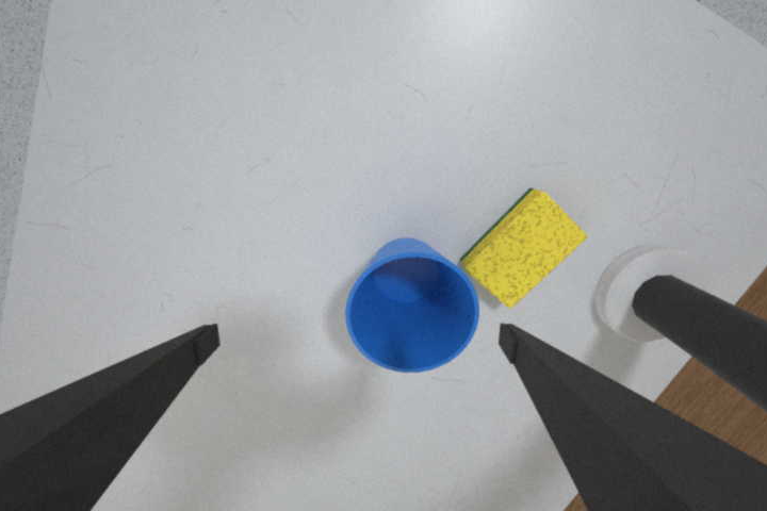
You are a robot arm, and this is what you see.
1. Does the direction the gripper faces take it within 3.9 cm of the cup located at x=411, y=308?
No.
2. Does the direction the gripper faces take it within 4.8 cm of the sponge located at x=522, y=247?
No.
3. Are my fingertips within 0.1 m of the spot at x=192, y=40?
No.
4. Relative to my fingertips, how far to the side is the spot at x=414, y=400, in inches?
Right by 1.5 in.
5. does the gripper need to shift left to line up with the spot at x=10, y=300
Yes.
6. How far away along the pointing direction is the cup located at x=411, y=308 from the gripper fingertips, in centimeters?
About 16.4 cm.
